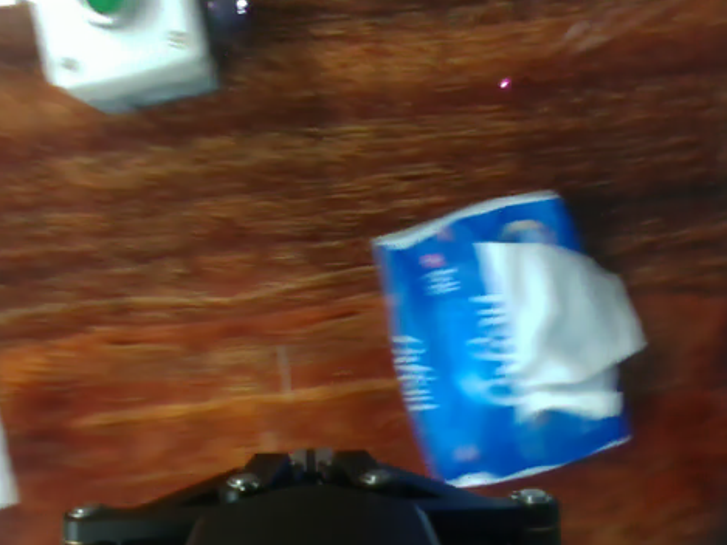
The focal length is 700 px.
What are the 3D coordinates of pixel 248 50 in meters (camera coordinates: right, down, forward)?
(-0.065, -0.127, 0.396)

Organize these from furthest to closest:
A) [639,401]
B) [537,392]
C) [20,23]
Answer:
[639,401]
[20,23]
[537,392]

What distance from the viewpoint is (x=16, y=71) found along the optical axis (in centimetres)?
38.7

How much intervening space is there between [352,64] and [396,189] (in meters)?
0.076

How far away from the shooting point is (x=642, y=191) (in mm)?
415

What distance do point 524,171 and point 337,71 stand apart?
122mm

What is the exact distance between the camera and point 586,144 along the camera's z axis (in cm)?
41.2

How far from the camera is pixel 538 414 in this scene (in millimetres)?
363

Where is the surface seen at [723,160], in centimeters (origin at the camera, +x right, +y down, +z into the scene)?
(20.7, -6.5, 41.8)

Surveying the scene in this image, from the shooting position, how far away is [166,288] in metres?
0.398

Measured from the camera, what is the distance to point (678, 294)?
1.376 ft

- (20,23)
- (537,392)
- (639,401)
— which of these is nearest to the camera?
(537,392)

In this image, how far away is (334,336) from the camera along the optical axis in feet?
1.331

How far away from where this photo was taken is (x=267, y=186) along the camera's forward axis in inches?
15.74

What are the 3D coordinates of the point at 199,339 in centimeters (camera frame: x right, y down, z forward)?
(-9.5, 3.9, 40.0)

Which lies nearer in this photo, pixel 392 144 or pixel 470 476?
pixel 470 476

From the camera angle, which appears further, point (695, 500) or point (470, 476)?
point (695, 500)

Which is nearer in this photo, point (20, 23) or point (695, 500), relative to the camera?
point (20, 23)

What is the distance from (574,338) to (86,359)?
269 mm

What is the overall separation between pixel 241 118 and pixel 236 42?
4.3 cm

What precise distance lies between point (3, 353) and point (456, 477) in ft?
0.862

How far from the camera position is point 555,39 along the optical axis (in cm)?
40.8
